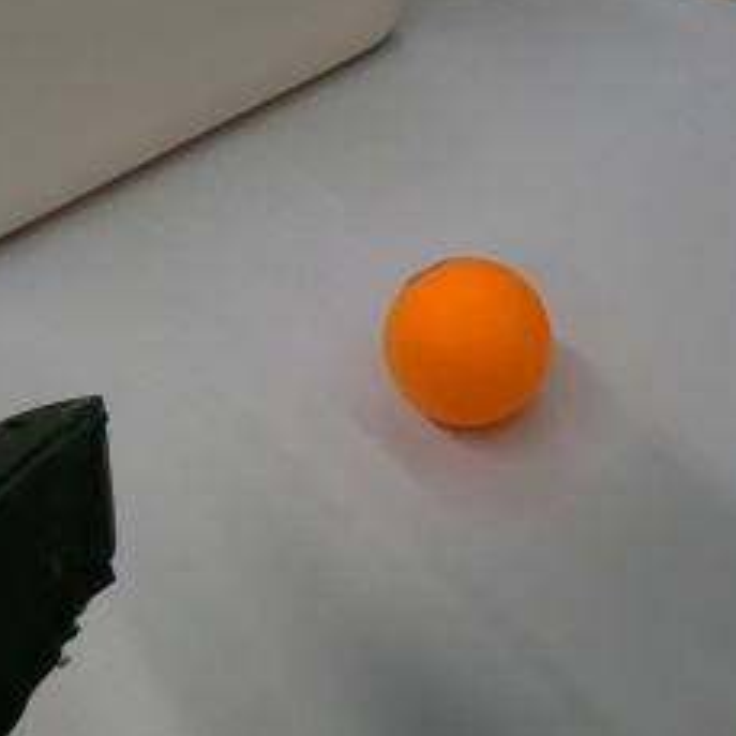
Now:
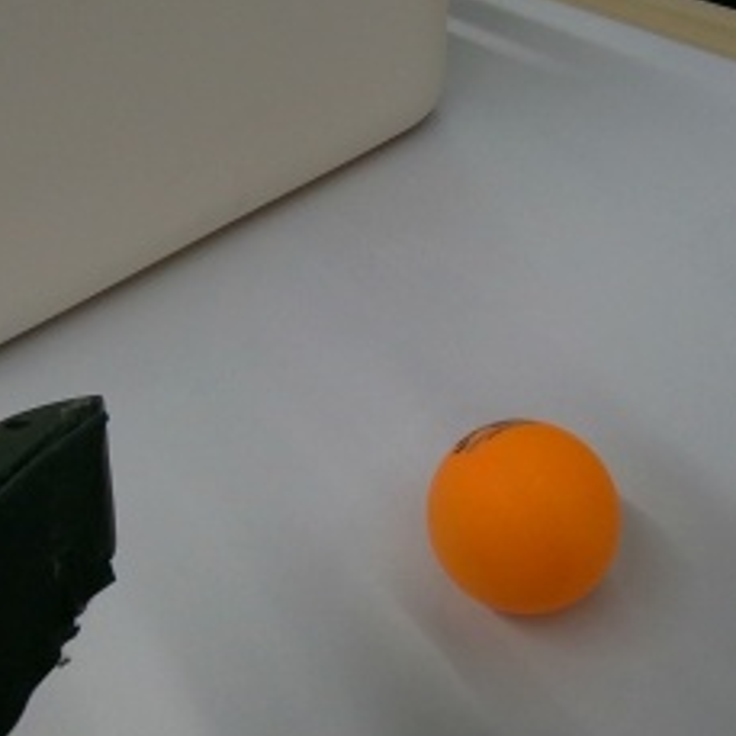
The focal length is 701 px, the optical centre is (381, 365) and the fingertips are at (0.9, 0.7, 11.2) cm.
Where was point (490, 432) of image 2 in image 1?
[441, 267]
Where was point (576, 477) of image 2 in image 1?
[515, 303]
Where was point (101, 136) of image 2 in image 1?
[82, 36]
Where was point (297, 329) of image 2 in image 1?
[270, 218]
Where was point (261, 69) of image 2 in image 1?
out of view
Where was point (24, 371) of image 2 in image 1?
[23, 263]
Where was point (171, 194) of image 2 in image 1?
[150, 97]
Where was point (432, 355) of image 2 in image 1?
[394, 233]
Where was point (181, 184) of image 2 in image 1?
[159, 88]
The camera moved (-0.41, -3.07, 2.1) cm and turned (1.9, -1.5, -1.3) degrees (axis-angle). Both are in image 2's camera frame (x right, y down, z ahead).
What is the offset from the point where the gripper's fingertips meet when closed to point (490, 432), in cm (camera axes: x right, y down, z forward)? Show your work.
In image 1: (441, 267)
Lens distortion: small
Without the rotation = (441, 267) rotated by (-1.9, 1.5, 1.3) degrees = (461, 292)
Parallax in y = 292 - 432 = -140 px
Pixels from centre = 292 - 365 = -73 px
Depth = (focal length · move down - pixels from centre · move ahead) / parallax = (701 · (-3.07) - (-73) · 2.1) / (-140) = (-2152.07 - (-153.3)) / (-140) = -1998.77 / (-140) = 14.3 cm
Right of the camera = (x - centre x) · depth / focal length = (490 - 381) · 14.3 / 701 = 2.2 cm
Down from the camera = (y - centre y) · depth / focal length = (432 - 365) · 14.3 / 701 = 1.4 cm
From the fingertips = (right, down, depth) - fingertips = (2.2, 1.4, 14.3) - (0.9, 0.7, 11.2) = (1.3, 0.7, 3.1) cm
Would closing now pinch that exact spot? no
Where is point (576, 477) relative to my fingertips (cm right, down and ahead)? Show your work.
In image 1: (515, 303)
Lens distortion: small
Without the rotation = (515, 303) rotated by (-1.9, 1.5, 1.3) degrees = (535, 329)
Parallax in y = 329 - 477 = -148 px
Pixels from centre = 329 - 365 = -36 px
Depth = (focal length · move down - pixels from centre · move ahead) / parallax = (701 · (-3.07) - (-36) · 2.1) / (-148) = (-2152.07 - (-75.6)) / (-148) = -2076.47 / (-148) = 14.0 cm
Right of the camera = (x - centre x) · depth / focal length = (576 - 381) · 14.0 / 701 = 3.9 cm
Down from the camera = (y - centre y) · depth / focal length = (477 - 365) · 14.0 / 701 = 2.2 cm
From the fingertips = (right, down, depth) - fingertips = (3.9, 2.2, 14.0) - (0.9, 0.7, 11.2) = (3.0, 1.5, 2.8) cm
Would closing now pinch that exact spot? no
